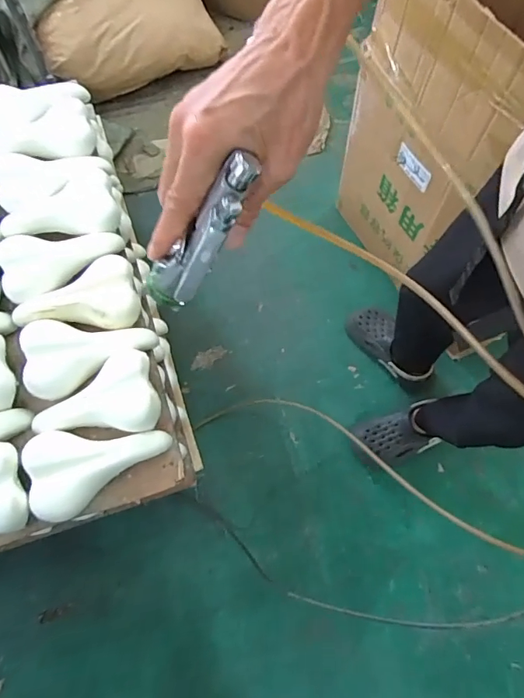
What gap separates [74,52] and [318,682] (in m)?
1.966

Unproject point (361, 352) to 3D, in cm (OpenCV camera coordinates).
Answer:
(28.2, 1.0, 132.8)

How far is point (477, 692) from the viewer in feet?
3.471

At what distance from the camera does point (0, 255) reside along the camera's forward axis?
1.039 metres

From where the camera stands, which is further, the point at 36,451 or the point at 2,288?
the point at 2,288

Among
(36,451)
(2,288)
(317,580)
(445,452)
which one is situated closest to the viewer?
(36,451)

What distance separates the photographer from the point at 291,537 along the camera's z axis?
3.828 ft

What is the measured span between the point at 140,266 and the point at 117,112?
2.819 ft

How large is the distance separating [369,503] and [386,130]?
35.26 inches

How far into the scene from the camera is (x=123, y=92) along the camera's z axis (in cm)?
167.9

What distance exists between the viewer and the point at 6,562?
1227 millimetres

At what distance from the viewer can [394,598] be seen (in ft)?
3.567

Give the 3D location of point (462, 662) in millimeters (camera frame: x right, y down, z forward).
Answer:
(453, 710, 1055)

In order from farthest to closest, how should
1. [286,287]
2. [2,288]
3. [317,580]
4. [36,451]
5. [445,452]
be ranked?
[286,287]
[445,452]
[317,580]
[2,288]
[36,451]

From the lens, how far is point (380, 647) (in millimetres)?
1064

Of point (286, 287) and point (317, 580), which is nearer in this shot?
point (317, 580)

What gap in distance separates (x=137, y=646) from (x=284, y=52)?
4.175 feet

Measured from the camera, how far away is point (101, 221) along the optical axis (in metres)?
1.064

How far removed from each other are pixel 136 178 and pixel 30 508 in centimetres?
116.4

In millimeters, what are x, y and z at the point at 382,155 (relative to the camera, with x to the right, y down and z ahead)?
(285, -458, 1105)

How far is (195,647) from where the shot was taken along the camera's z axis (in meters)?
1.106

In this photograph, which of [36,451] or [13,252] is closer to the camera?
[36,451]

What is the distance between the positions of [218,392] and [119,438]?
0.447 metres
